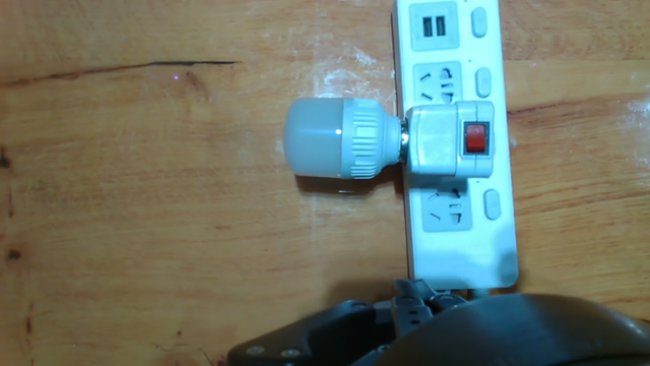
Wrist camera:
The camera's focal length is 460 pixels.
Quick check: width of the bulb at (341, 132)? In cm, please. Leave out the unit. 4.6
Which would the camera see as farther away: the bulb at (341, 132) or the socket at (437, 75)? socket
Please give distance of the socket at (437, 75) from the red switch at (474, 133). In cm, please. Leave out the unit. 8.2
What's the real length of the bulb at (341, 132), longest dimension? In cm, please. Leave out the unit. 6.9
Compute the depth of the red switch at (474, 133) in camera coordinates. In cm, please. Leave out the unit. 25.0
